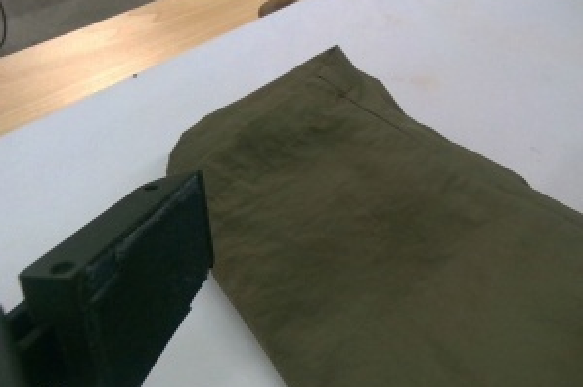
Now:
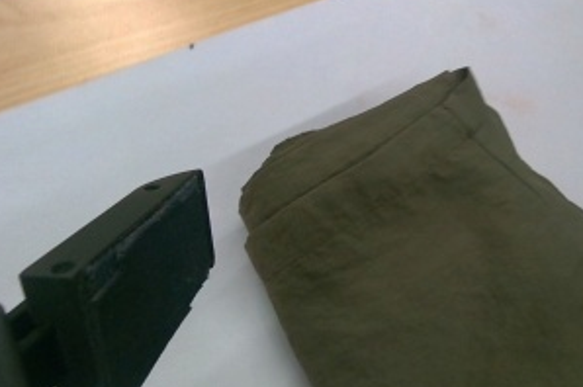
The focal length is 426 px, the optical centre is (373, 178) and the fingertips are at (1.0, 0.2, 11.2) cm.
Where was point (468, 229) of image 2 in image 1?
[346, 166]
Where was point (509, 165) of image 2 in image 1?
[378, 113]
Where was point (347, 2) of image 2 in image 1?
[267, 24]
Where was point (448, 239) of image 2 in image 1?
[330, 175]
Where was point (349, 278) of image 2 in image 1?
[247, 212]
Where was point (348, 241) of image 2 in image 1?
[244, 185]
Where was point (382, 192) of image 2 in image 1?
[268, 145]
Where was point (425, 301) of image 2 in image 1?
[314, 225]
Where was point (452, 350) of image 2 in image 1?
[344, 263]
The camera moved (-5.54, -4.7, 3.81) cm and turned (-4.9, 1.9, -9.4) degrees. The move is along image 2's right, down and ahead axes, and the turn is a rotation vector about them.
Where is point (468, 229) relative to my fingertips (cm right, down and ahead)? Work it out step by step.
In image 1: (346, 166)
Lens distortion: small
With the camera's turn undone = (346, 166) rotated by (4.9, -1.9, 9.4) degrees = (337, 124)
Parallax in x = 337 − 468 = -131 px
Pixels from centre = 337 − 373 = -36 px
Depth = (focal length × move right − pixels from centre × move ahead) / parallax = (426 × (-5.54) − (-36) × 3.81) / (-131) = (-2360.04 − (-137.16)) / (-131) = -2222.88 / (-131) = 17.0 cm
Right of the camera = (x − centre x) × depth / focal length = (468 − 373) × 17.0 / 426 = 3.8 cm
Down from the camera = (y − centre y) × depth / focal length = (229 − 178) × 17.0 / 426 = 2.0 cm
From the fingertips = (right, down, depth) − fingertips = (3.8, 2.0, 17.0) − (1.0, 0.2, 11.2) = (2.8, 1.8, 5.8) cm
Would the fingertips close on that exact spot? no
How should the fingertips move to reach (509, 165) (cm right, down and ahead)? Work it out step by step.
In image 1: (378, 113)
Lens distortion: small
With the camera's turn undone = (378, 113) rotated by (4.9, -1.9, 9.4) degrees = (378, 76)
Parallax in x = 378 − 509 = -131 px
Pixels from centre = 378 − 373 = 5 px
Depth = (focal length × move right − pixels from centre × move ahead) / parallax = (426 × (-5.54) − 5 × 3.81) / (-131) = (-2360.04 − 19.05) / (-131) = -2379.09 / (-131) = 18.2 cm
Right of the camera = (x − centre x) × depth / focal length = (509 − 373) × 18.2 / 426 = 5.8 cm
Down from the camera = (y − centre y) × depth / focal length = (165 − 178) × 18.2 / 426 = -0.6 cm
From the fingertips = (right, down, depth) − fingertips = (5.8, -0.6, 18.2) − (1.0, 0.2, 11.2) = (4.8, -0.8, 7.0) cm
Would the fingertips close on that exact spot? no
